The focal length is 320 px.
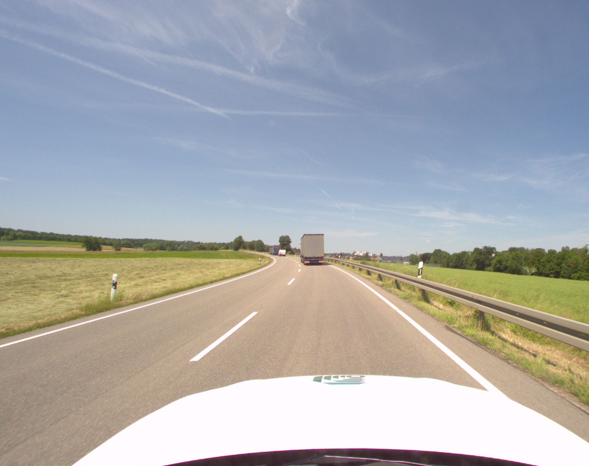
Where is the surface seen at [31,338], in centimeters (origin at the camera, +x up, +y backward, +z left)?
(-207, -687, 506)

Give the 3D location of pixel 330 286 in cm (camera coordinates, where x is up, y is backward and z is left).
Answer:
(-250, -1492, -181)

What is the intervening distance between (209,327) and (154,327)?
1.32 meters

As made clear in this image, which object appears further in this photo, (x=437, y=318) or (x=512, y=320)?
(x=437, y=318)

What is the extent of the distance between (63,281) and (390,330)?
29037 millimetres

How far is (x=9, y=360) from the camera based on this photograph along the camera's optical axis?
17.7ft

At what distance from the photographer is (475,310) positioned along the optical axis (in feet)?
20.2

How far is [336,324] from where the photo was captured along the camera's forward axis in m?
6.76

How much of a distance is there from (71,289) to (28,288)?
2572mm

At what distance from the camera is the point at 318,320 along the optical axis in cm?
730

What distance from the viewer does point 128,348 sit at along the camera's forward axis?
578 centimetres

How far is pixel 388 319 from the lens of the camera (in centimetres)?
705

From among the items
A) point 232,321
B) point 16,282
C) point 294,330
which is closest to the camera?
point 294,330

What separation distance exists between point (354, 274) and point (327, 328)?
1677cm

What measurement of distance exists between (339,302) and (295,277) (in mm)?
11827

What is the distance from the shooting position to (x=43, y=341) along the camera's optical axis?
21.7ft

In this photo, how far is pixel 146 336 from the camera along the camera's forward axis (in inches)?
261

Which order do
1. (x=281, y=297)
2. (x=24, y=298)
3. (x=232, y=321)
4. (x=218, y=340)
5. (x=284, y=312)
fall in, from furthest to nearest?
1. (x=24, y=298)
2. (x=281, y=297)
3. (x=284, y=312)
4. (x=232, y=321)
5. (x=218, y=340)

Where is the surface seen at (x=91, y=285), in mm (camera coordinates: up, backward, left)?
(-3471, -22664, 12996)

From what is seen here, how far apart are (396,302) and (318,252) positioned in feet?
99.9

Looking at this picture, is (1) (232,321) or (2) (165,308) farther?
(2) (165,308)

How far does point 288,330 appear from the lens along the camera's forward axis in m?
6.39

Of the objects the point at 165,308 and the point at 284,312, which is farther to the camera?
the point at 165,308
